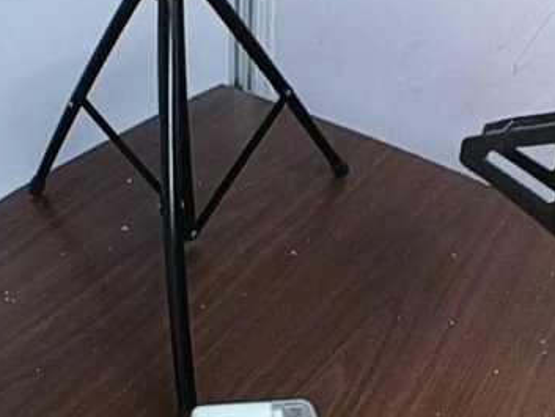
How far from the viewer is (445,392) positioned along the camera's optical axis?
37.5 centimetres

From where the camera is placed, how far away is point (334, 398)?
37.2 cm

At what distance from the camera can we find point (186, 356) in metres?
0.333

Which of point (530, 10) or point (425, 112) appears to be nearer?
point (530, 10)

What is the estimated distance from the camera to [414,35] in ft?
2.105

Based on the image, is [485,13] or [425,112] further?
[425,112]

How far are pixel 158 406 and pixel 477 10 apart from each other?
54.5 cm

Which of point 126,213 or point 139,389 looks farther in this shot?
point 126,213

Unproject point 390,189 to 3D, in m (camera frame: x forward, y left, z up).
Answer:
(0.589, -0.128, 0.022)

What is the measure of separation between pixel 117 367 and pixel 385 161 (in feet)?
1.323

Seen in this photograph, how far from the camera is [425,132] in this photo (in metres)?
0.699

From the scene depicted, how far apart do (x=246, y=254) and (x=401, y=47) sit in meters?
0.360

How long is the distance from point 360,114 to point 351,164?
0.502 ft

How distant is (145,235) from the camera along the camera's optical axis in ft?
1.689

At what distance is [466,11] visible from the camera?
583 mm

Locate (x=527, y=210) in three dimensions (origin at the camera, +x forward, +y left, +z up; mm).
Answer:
(263, -134, 0)

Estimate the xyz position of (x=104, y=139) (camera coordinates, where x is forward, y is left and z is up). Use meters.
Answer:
(0.659, 0.224, 0.090)

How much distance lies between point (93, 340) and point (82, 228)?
0.494ft

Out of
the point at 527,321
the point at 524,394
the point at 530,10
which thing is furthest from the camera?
the point at 530,10

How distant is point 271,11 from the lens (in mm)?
763

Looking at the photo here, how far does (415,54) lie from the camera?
654 mm

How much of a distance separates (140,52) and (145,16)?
4.9cm

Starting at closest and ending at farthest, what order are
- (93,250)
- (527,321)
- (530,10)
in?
(527,321), (93,250), (530,10)
